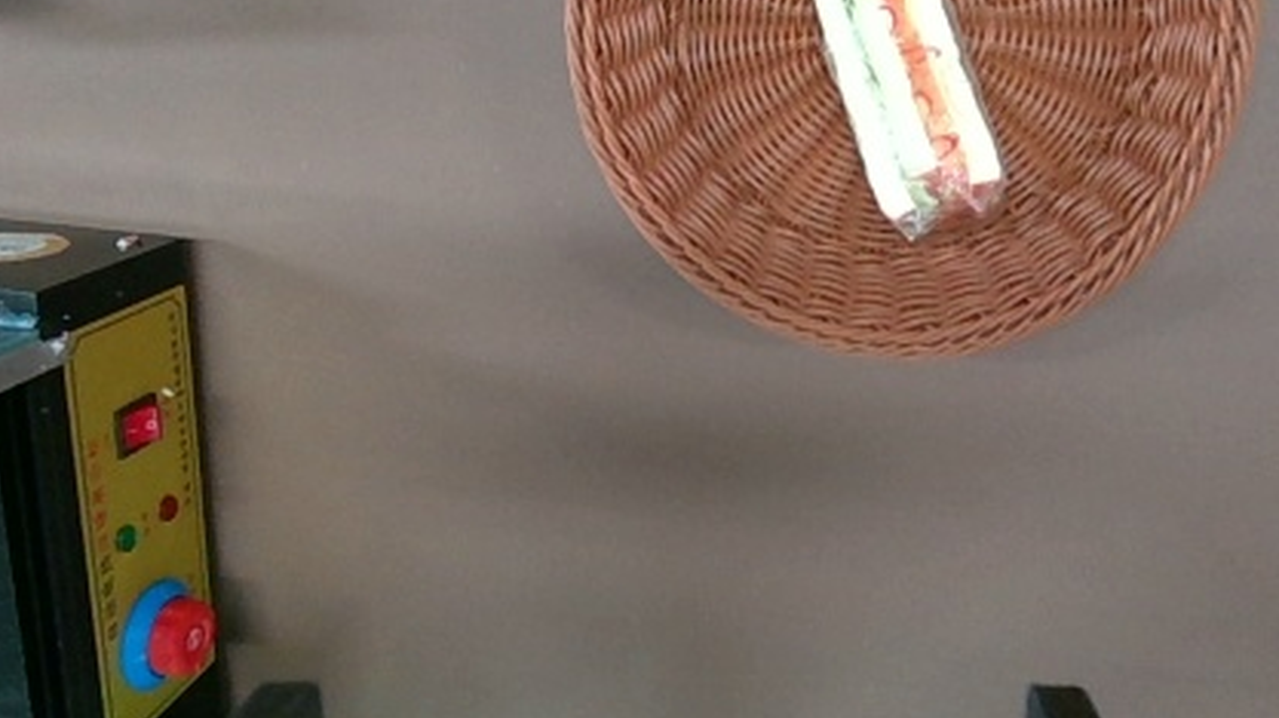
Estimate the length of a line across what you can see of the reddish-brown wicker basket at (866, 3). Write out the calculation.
Actual size ≈ 28.9 cm
Opposite edges: (568, 3), (1255, 3)
Apparent size = 1255 - 568 = 687 px
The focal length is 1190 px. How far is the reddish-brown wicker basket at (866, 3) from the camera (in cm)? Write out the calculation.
Depth = focal length × actual size / apparent size = 1190 × 28.9 / 687 = 50.1 cm
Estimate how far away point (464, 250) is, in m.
0.617
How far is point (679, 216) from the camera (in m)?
0.551
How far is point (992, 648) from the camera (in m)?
0.642
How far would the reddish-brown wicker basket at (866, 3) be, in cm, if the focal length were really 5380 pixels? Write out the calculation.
Depth = focal length × actual size / apparent size = 5380 × 28.9 / 687 = 226.3 cm
